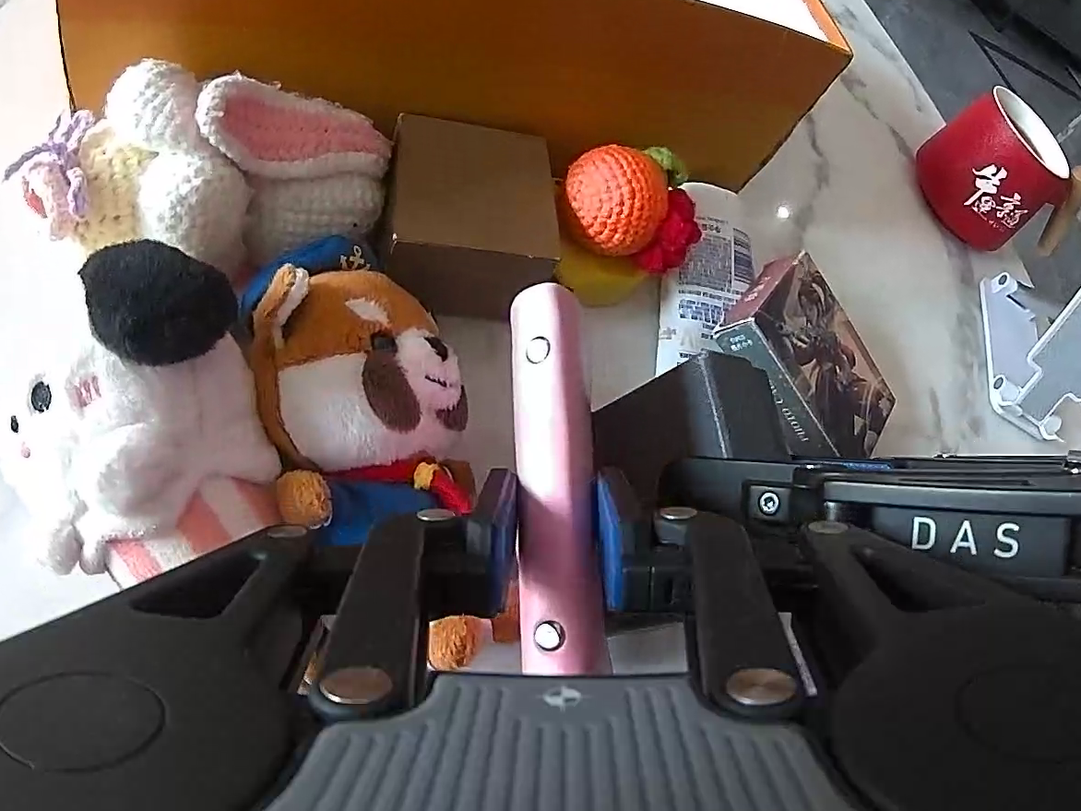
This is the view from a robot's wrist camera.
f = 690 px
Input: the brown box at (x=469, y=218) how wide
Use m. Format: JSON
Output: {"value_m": 0.059}
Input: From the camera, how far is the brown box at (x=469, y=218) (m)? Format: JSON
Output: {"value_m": 0.227}
